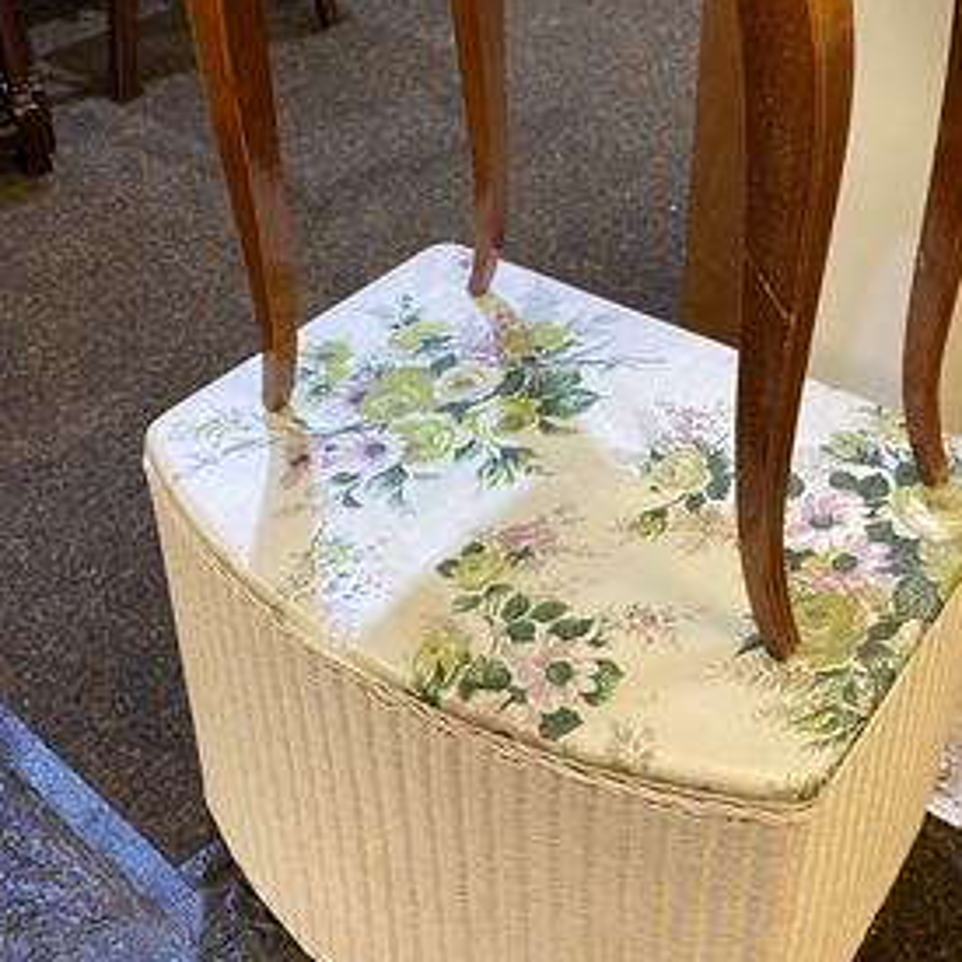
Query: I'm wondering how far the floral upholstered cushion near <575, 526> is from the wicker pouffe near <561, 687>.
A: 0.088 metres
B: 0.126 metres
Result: B
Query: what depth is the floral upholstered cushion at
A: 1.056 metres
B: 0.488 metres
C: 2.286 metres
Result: A
